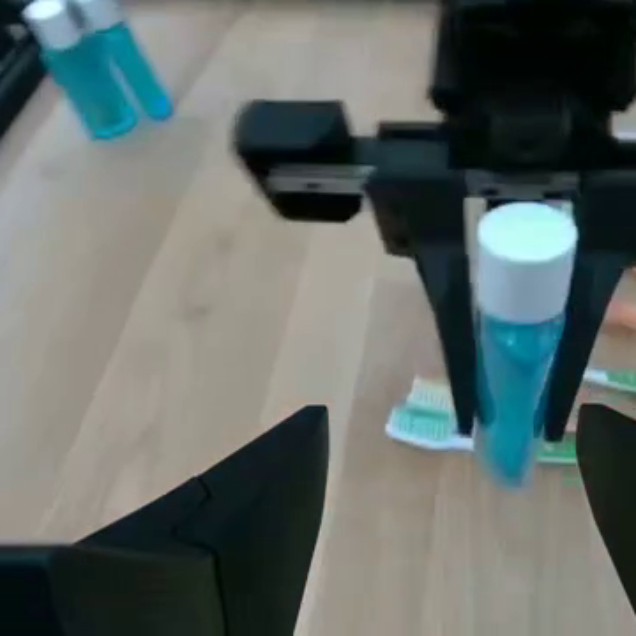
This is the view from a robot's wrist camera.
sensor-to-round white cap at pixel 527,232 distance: 128 mm
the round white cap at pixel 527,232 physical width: 20 mm
